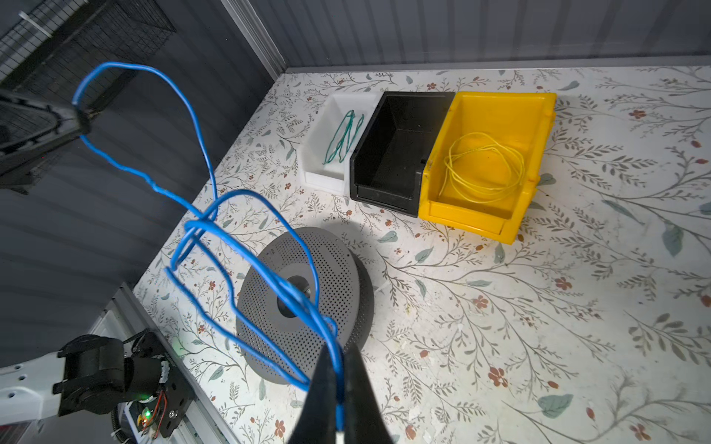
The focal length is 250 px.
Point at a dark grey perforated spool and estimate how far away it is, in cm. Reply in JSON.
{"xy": [346, 304], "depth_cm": 31.5}
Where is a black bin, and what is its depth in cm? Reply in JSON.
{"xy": [391, 153], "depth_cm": 46.9}
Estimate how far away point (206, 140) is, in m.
0.716
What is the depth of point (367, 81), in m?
0.598
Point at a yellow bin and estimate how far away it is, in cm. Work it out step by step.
Location: (517, 117)
Endpoints: (465, 230), (505, 93)
Size in pixels = sqrt((505 - 465)**2 + (230 - 93)**2) = 143 px
Actual size ~ 18.4 cm
Depth = focal length * actual size / size in pixels = 250 * 18.4 / 143 = 32.2 cm
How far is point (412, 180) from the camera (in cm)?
42.7
